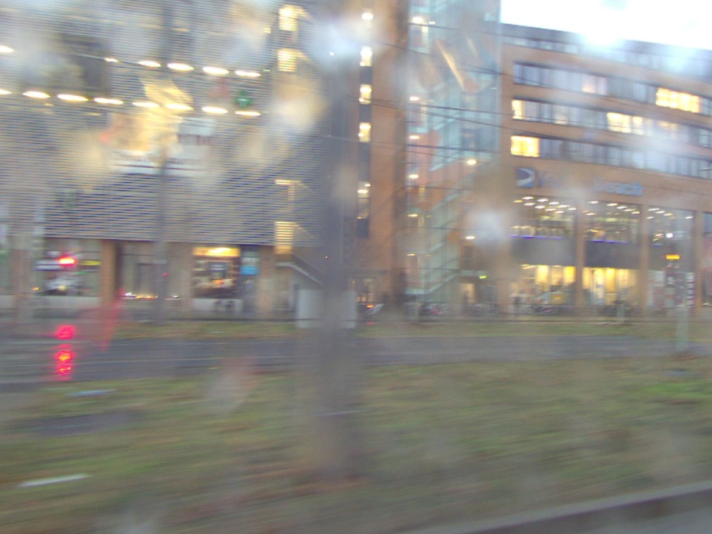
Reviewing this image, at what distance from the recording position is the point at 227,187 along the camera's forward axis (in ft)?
133

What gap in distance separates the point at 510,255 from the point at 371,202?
13839 mm

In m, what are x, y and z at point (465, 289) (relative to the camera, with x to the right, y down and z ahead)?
(8.59, 1.70, 44.73)

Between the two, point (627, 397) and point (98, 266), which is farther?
point (98, 266)

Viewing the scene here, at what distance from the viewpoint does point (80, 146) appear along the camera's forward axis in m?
38.6

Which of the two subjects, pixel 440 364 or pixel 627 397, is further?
pixel 440 364

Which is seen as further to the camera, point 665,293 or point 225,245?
point 665,293

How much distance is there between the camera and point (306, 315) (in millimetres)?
21406

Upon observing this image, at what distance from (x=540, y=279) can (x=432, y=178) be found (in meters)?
14.1

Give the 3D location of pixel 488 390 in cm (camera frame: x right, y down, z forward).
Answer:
(193, 172, 823)

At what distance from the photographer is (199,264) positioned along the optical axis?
1599 inches

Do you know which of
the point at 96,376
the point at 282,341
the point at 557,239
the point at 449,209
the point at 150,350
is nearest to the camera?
the point at 96,376

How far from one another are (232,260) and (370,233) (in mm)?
12881

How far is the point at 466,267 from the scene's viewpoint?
4693cm

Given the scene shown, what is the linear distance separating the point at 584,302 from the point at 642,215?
1168 cm

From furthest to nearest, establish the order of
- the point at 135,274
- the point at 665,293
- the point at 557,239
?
the point at 665,293 → the point at 557,239 → the point at 135,274

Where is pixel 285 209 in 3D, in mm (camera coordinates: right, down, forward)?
(-5051, -3996, 41282)

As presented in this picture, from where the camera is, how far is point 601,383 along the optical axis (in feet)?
28.8

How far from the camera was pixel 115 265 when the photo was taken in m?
40.8

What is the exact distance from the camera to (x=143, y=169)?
39.3 meters

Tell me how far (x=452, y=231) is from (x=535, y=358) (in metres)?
34.8

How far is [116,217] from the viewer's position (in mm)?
38964

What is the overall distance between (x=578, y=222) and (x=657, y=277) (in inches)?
437
